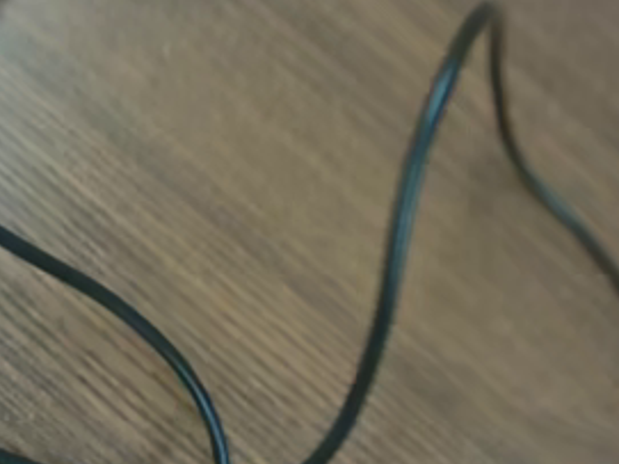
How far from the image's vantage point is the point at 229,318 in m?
0.18

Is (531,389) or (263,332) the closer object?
(263,332)

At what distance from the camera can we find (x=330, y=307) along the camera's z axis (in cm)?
19.0

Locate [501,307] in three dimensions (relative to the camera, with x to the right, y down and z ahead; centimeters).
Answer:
(5.1, 2.0, 20.8)

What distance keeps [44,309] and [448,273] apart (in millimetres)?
106

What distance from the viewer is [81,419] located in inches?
6.36

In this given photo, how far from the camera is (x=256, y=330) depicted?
18.2cm

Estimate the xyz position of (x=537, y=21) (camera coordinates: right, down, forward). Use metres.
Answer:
(0.069, -0.064, 0.240)

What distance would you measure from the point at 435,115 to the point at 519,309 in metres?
0.06

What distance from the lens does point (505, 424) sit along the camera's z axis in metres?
0.20

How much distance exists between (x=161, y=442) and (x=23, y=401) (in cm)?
3.3

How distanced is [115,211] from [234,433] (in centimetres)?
6.0

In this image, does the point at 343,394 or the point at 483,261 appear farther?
the point at 483,261

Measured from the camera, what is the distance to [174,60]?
193 mm

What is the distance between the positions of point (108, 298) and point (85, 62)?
6.1cm

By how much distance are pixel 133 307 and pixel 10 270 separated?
0.03 metres

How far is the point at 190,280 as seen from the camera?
0.18 meters

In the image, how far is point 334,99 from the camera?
20.7 centimetres

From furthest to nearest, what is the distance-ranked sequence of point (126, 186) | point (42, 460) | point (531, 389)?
point (531, 389), point (126, 186), point (42, 460)

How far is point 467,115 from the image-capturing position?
0.726 ft

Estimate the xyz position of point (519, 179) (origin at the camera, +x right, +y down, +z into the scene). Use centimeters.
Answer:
(5.9, -1.5, 22.2)

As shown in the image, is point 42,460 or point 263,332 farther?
point 263,332

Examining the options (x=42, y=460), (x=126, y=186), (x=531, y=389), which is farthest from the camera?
(x=531, y=389)
